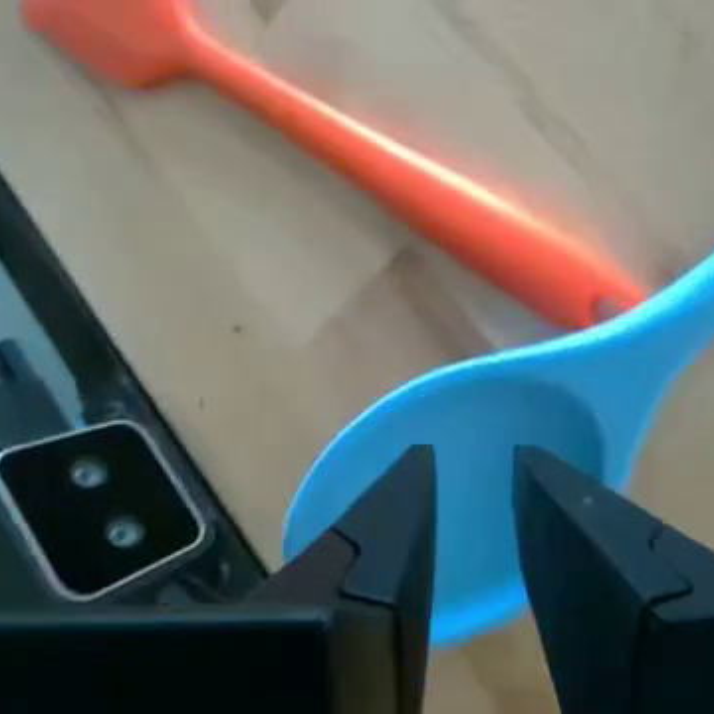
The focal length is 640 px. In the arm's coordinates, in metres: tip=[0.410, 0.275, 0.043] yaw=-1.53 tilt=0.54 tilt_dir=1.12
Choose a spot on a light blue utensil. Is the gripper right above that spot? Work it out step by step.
Light blue utensil: at (560, 395)
Going straight down, the gripper lands at: (555, 418)
Gap right in the image ≈ 0.008 m
Gap up in the image ≈ 0.010 m
Image right, in the arm's axes = (cos(yaw), sin(yaw)) = (cos(-1.53), sin(-1.53)) = (0.041, -0.999)
Image up, in the arm's axes = (-sin(yaw), cos(yaw)) = (0.999, 0.041)
Move = gap right × image right + gap up × image up = 0.008 × (0.041, -0.999) + 0.010 × (0.999, 0.041) = (0.010, -0.008) m
Goal = tip + move = (0.410, 0.275) + (0.010, -0.008) = (0.420, 0.267) m
Length of the move = √(0.010² + (-0.008)²) = 0.013 m
Lined up (within 0.02 m)? 0.013 < 0.02, so yes
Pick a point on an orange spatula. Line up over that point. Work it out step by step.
Orange spatula: at (141, 40)
Going straight down, the gripper lands at: (555, 418)
Gap right in the image ≈ -0.114 m
Gap up in the image ≈ 0.097 m
Image right, in the arm's axes = (cos(yaw), sin(yaw)) = (cos(-1.53), sin(-1.53)) = (0.041, -0.999)
Image up, in the arm's axes = (-sin(yaw), cos(yaw)) = (0.999, 0.041)
Move = gap right × image right + gap up × image up = -0.114 × (0.041, -0.999) + 0.097 × (0.999, 0.041) = (0.092, 0.118) m
Goal = tip + move = (0.410, 0.275) + (0.092, 0.118) = (0.502, 0.393) m
Length of the move = √(0.092² + 0.118²) = 0.150 m
Lined up to begin with (within 0.02 m)? 0.150 ≥ 0.02, so no
